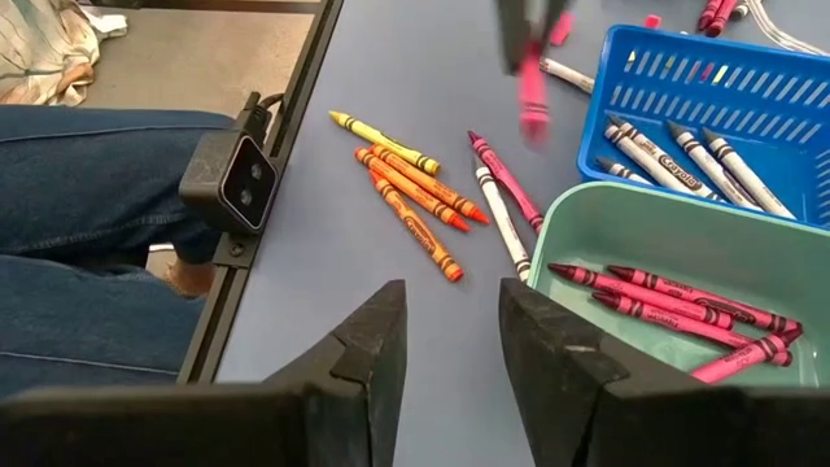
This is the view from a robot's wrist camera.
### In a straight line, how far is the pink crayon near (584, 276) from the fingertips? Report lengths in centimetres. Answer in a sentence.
From the end effector fingertips to the pink crayon near (584, 276) it is 14.4 cm.

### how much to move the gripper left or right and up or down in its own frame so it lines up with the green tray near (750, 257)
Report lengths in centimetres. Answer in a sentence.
Aligning the claw with the green tray near (750, 257) in gripper coordinates takes 15.1 cm right and 2.7 cm down.

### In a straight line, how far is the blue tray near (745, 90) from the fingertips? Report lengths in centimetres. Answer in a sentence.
From the end effector fingertips to the blue tray near (745, 90) it is 25.0 cm.

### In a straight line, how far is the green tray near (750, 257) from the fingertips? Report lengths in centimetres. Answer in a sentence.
From the end effector fingertips to the green tray near (750, 257) it is 17.8 cm.

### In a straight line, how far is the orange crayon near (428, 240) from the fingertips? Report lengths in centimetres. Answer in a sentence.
From the end effector fingertips to the orange crayon near (428, 240) it is 14.1 cm.

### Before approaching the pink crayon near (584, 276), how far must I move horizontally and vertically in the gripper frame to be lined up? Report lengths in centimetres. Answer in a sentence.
In the end effector's frame, pointing the fingers straight at the pink crayon near (584, 276) calls for a shift of 8.0 cm right and 4.6 cm down.

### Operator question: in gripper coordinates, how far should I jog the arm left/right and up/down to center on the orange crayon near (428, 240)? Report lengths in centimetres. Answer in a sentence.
To center the orange crayon near (428, 240) on the tool axis, the gripper moves 0.3 cm left and 3.6 cm down.

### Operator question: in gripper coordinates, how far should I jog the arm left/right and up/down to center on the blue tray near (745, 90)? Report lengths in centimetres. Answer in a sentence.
The sideways and vertical offset from the gripper's axis to the blue tray near (745, 90) is 18.2 cm right and 4.8 cm up.

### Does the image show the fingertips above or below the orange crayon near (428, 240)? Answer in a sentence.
The fingertips appear below the orange crayon near (428, 240) in the image.

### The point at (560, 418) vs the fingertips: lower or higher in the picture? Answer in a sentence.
The point at (560, 418) is lower in the picture.

